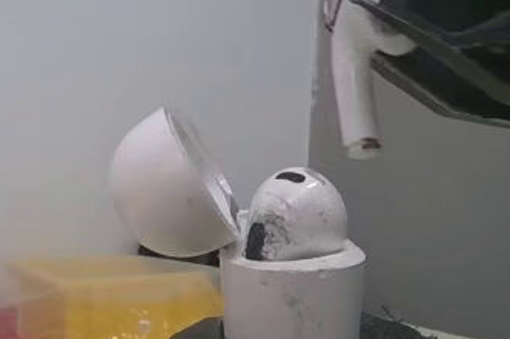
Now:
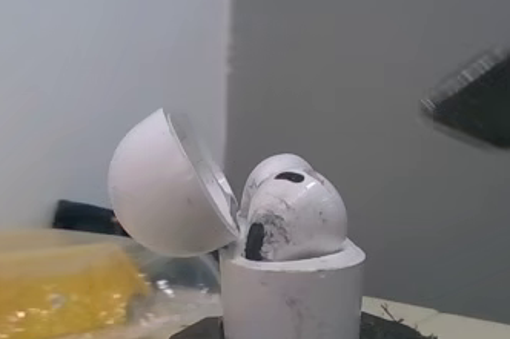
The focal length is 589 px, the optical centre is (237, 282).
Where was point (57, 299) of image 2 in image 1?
[147, 326]
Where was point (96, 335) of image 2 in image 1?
out of view
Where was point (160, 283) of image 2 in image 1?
hidden
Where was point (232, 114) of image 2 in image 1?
[314, 147]
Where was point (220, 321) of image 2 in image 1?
on the gripper
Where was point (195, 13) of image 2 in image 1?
[282, 49]
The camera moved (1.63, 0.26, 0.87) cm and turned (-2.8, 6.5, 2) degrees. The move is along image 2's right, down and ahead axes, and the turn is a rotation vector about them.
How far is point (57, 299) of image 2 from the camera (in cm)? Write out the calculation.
In image 1: (147, 326)
Lens distortion: small
Without the rotation = (147, 326) rotated by (2.8, -6.5, -2) degrees = (79, 302)
Disparity in x = 79 - 57 = 22 px
Pixels from centre = 79 - 237 = -158 px
Depth = (focal length · move right - pixels from centre · move ahead) / disparity = (589 · 1.63 - (-158) · 0.87) / 22 = (960.07 - (-137.46)) / 22 = 1097.53 / 22 = 49.9 cm
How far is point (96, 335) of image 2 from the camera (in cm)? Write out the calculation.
In image 1: out of view, so can't triangulate
Depth ≈ 47.9 cm
